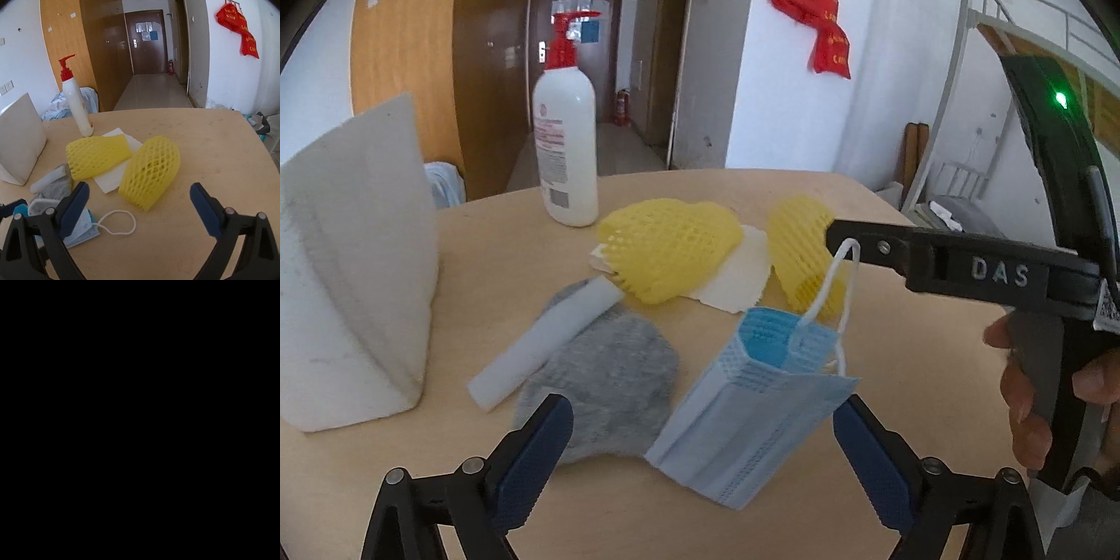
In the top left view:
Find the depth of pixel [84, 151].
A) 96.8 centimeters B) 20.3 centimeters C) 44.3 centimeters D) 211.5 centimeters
B)
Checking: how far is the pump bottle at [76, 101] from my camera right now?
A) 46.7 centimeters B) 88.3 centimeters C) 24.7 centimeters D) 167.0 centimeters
C)
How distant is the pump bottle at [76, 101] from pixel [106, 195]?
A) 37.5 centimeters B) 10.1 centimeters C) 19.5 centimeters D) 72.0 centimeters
C)
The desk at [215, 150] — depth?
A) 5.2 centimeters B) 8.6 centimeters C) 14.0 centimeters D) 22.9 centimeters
D)
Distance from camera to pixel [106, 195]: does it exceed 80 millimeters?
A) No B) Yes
B)
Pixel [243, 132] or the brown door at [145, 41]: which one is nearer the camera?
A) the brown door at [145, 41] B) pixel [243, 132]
B)
